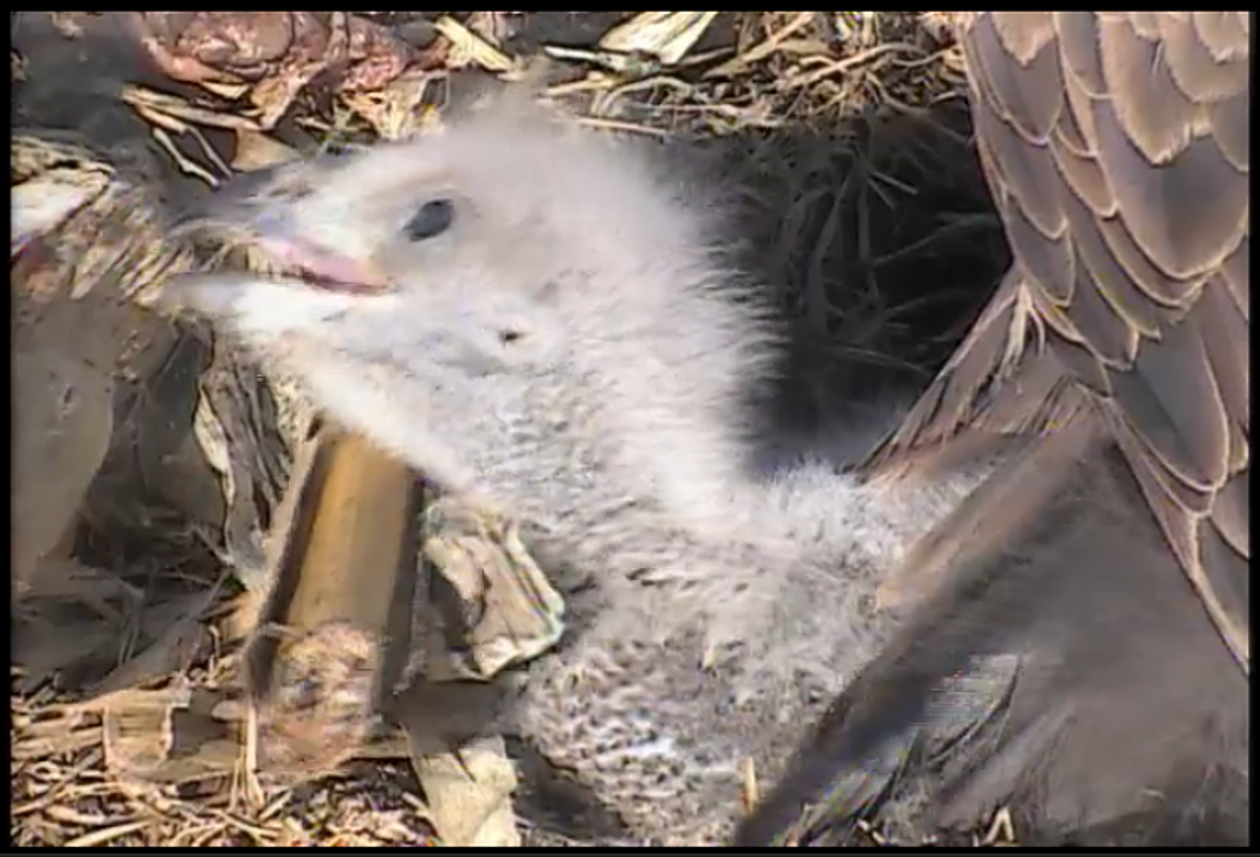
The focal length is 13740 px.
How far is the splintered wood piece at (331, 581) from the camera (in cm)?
288.5
